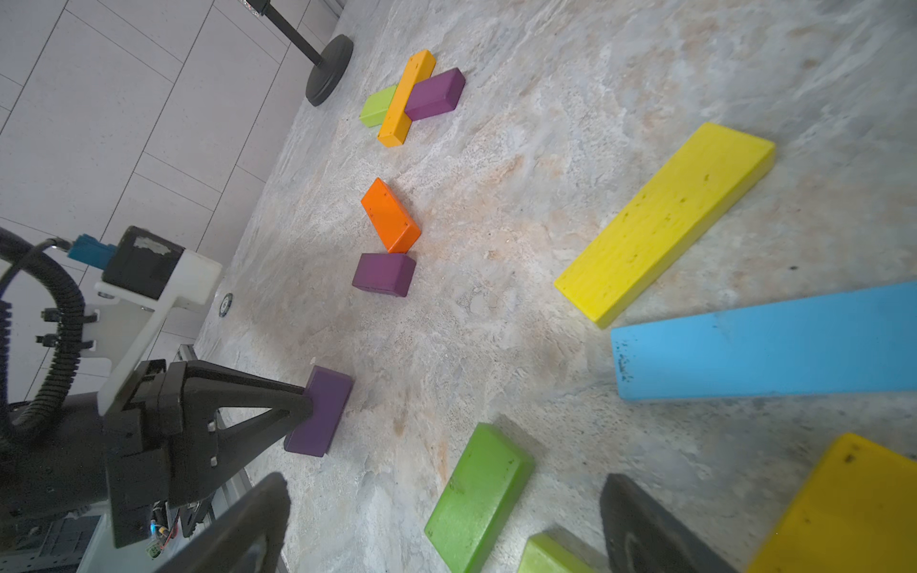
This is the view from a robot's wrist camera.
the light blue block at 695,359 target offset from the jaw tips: 9.2 centimeters right, 1.8 centimeters up, 3.6 centimeters forward
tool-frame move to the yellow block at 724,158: 11.4 centimeters right, 7.9 centimeters up, 8.1 centimeters forward
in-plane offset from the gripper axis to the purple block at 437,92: 0.9 centimeters left, 11.7 centimeters up
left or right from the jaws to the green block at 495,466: Right
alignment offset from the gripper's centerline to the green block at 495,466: 2.4 centimeters right, 4.7 centimeters down
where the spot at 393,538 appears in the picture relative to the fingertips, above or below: Below
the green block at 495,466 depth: 15.5 centimeters
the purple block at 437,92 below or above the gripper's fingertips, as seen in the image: Above
